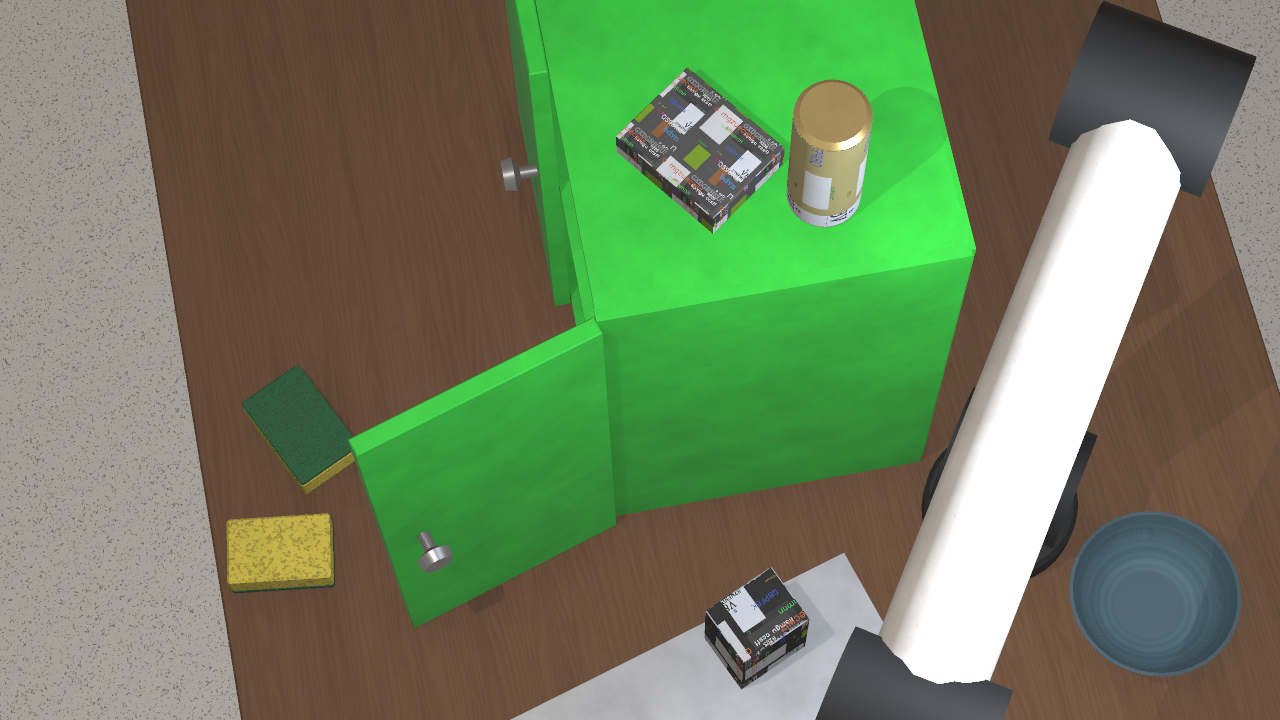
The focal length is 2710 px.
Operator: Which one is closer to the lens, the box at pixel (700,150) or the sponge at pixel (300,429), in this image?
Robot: the box
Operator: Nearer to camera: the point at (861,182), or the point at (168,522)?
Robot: the point at (861,182)
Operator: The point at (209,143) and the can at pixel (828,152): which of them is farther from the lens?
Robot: the point at (209,143)
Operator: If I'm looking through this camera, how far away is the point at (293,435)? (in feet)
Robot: about 7.6 feet
